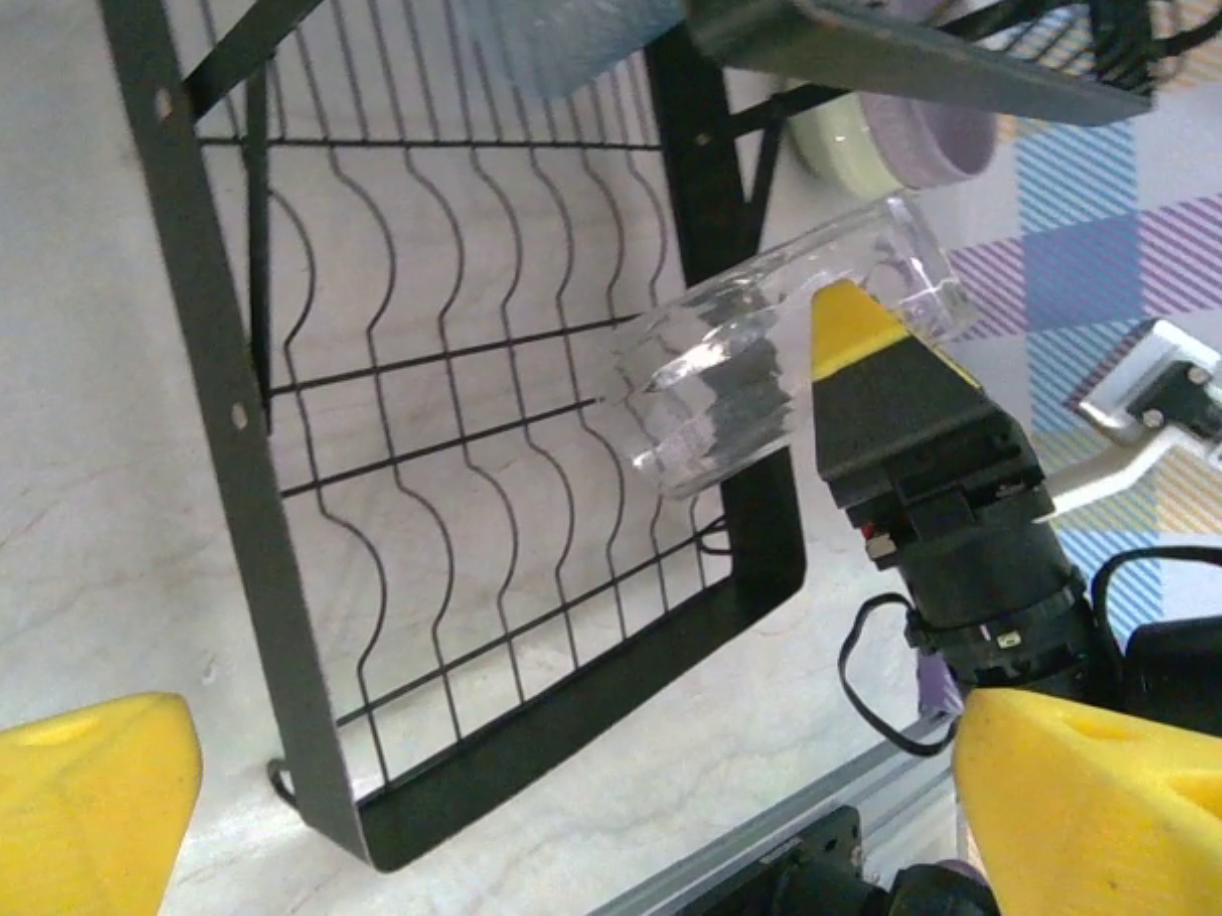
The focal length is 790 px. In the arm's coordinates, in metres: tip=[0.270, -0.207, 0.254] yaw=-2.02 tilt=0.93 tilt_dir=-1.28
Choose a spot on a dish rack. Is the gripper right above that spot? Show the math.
Dish rack: pixel (474, 592)
Where the gripper would land: (72, 602)
Offset right in the image ≈ 0.164 m
Offset up in the image ≈ -0.005 m
Image right, in the arm's axes = (cos(yaw), sin(yaw)) = (cos(-2.02), sin(-2.02)) = (-0.434, -0.901)
Image up, in the arm's axes = (-sin(yaw), cos(yaw)) = (0.901, -0.434)
Move = offset right × image right + offset up × image up = 0.164 × (-0.434, -0.901) + (-0.005) × (0.901, -0.434) = (-0.076, -0.146) m
Goal = tip + move = (0.270, -0.207) + (-0.076, -0.146) = (0.194, -0.353) m
Distance to move = √((-0.076)² + (-0.146)²) = 0.165 m
Lined up (within 0.02 m)? 0.165 ≥ 0.02, so no
